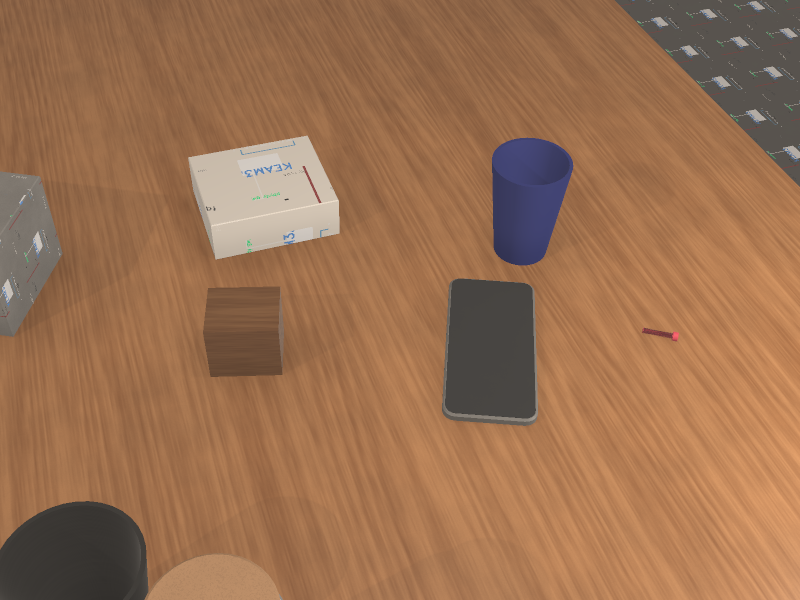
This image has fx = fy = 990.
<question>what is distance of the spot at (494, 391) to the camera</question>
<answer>That's 0.77 meters.</answer>
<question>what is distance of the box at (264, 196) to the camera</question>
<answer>That's 0.89 meters.</answer>
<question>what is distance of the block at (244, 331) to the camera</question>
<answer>That's 0.75 meters.</answer>
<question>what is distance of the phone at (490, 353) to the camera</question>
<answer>That's 0.80 meters.</answer>
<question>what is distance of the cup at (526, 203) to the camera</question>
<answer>That's 0.83 meters.</answer>
